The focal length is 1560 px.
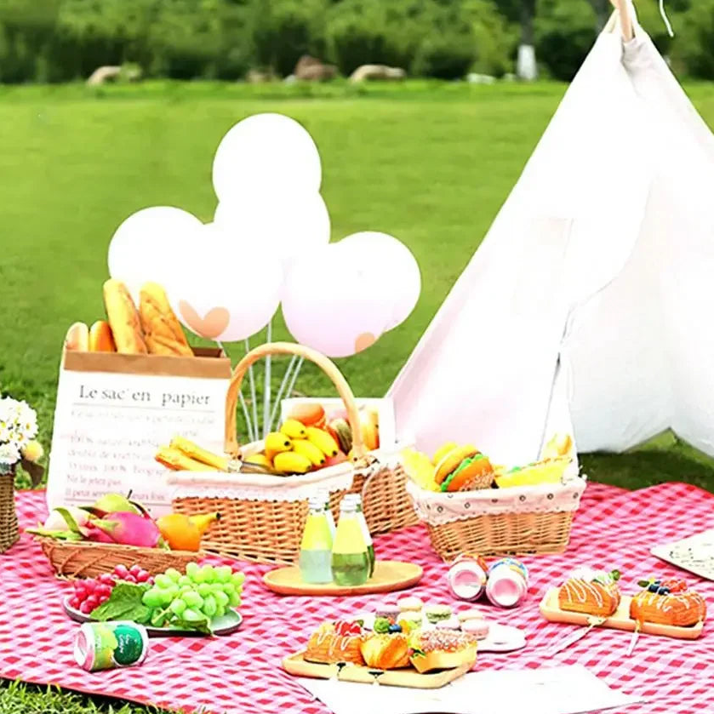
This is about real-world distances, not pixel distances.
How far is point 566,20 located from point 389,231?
3.20 metres

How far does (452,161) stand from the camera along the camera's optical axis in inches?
423

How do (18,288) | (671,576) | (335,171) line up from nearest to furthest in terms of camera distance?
(671,576) < (18,288) < (335,171)

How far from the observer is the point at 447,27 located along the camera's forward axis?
1186 cm

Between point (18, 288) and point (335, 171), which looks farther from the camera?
point (335, 171)

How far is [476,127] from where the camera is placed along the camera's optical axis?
11054mm

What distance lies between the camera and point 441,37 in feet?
38.7

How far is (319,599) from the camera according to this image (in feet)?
10.9

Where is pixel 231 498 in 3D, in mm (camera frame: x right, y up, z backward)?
(-286, -323, -3572)

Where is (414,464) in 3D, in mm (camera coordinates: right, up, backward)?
(137, -254, -3697)

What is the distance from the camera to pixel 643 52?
4092 mm

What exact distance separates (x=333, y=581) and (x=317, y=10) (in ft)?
29.3

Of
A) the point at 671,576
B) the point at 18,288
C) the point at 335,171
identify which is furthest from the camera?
the point at 335,171

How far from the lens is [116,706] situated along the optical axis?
2757 millimetres

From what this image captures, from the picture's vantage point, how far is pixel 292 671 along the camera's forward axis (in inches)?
113

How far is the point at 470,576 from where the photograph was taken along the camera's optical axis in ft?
10.9

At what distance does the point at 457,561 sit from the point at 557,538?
38 centimetres

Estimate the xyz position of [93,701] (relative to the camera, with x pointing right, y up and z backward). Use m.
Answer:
(-0.47, -0.61, -2.77)

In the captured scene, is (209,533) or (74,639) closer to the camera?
(74,639)

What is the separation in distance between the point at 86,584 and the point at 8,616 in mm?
175

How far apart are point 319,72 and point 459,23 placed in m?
1.16

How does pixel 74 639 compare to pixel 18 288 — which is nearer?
pixel 74 639

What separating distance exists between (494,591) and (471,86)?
8.74 m
